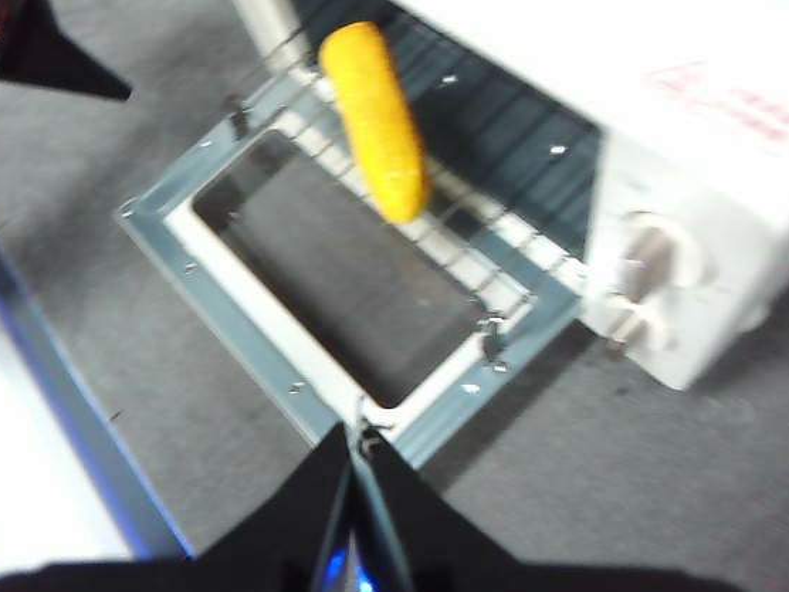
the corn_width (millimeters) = 38
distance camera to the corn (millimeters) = 366
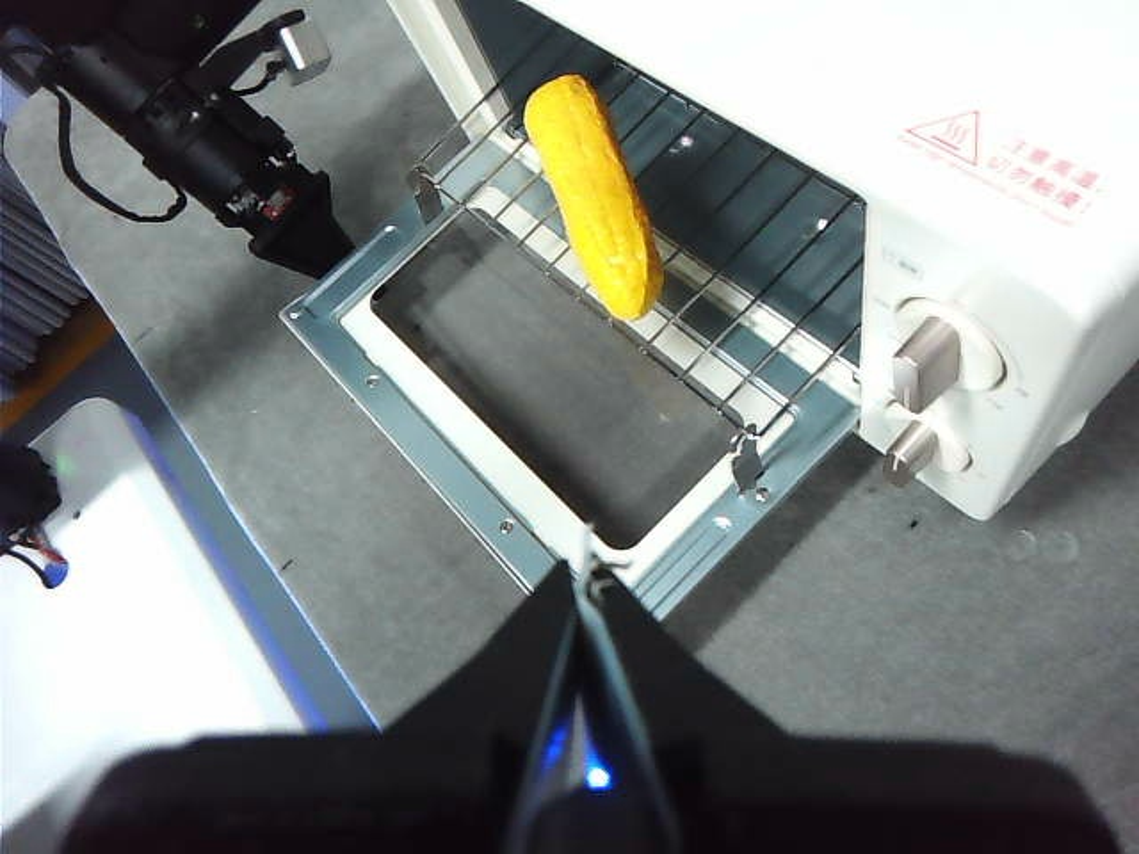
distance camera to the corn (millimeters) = 373
